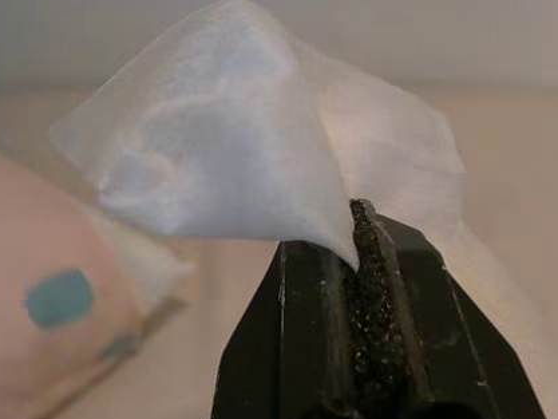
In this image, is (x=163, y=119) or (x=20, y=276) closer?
(x=163, y=119)

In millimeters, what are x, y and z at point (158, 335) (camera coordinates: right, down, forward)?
(-99, 103, 448)

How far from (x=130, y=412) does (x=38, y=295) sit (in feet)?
0.360

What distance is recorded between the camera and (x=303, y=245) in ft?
0.263

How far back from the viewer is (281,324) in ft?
0.224

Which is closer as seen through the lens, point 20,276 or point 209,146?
point 209,146

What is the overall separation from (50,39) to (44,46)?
0.015m

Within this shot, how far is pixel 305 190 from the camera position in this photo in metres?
0.080

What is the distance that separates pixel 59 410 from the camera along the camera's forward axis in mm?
402

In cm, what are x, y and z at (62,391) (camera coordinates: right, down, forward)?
(-15.2, 12.7, 38.5)

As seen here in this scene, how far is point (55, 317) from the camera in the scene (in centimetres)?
36.4

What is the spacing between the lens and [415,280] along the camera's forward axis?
0.073 metres

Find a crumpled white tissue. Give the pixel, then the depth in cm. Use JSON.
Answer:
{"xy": [245, 147], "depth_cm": 8.3}

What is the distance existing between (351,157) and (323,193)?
1.09 inches

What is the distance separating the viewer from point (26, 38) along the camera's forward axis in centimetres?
84.3

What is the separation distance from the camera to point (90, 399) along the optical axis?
40.7cm

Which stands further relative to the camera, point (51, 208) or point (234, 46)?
point (51, 208)
